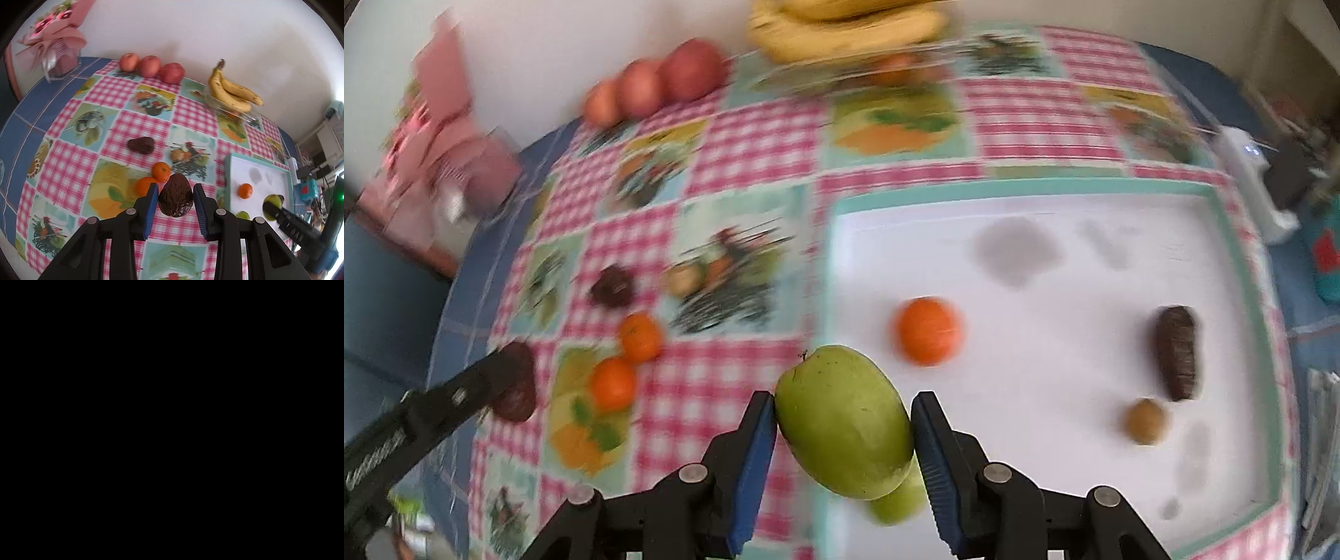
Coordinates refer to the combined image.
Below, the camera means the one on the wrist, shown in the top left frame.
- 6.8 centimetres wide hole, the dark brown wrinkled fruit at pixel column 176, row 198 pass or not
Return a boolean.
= True
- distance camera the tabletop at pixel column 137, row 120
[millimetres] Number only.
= 290
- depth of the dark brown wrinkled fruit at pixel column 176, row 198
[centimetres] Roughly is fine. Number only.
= 11
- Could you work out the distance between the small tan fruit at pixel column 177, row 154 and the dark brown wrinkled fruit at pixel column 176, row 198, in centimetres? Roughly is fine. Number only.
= 15
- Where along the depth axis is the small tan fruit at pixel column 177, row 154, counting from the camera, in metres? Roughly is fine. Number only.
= 0.26
